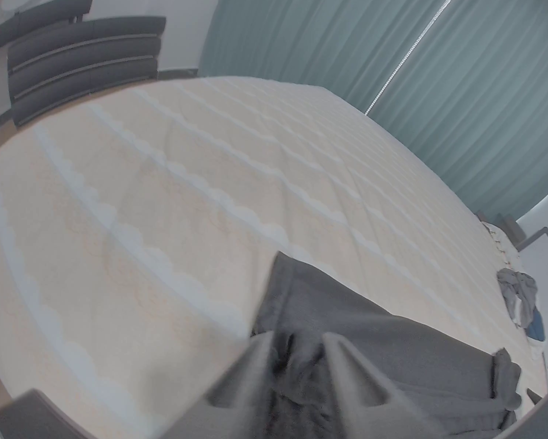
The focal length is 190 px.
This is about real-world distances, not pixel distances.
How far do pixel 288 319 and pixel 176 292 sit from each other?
0.07 m

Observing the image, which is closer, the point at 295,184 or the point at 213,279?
the point at 213,279

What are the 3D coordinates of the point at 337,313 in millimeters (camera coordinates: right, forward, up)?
(46, 123, -68)

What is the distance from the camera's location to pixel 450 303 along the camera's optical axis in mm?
197

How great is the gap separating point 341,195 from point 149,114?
0.28 m

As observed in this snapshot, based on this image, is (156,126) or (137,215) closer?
(137,215)

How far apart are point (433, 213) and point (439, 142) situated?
1.22 m

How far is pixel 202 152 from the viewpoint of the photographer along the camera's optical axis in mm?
204

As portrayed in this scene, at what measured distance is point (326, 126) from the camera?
447 mm

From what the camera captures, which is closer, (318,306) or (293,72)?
(318,306)

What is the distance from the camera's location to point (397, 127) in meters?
1.20

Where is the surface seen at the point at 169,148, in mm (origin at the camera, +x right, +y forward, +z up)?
(-112, 189, 76)

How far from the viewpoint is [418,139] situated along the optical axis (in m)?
1.16

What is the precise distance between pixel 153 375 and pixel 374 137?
82.5cm

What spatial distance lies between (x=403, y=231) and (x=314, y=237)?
185 millimetres

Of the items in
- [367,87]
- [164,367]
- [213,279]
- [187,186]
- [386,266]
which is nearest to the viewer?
[164,367]

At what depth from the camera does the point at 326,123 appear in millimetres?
466

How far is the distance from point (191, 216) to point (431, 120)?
5.492ft

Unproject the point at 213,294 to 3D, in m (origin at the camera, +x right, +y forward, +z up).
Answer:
(-0.040, 0.114, -0.047)

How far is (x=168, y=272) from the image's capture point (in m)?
0.11

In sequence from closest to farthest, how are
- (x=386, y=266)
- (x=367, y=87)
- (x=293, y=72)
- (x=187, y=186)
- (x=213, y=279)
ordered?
1. (x=213, y=279)
2. (x=187, y=186)
3. (x=386, y=266)
4. (x=367, y=87)
5. (x=293, y=72)

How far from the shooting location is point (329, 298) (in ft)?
0.43

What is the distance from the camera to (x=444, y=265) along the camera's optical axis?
25.7cm
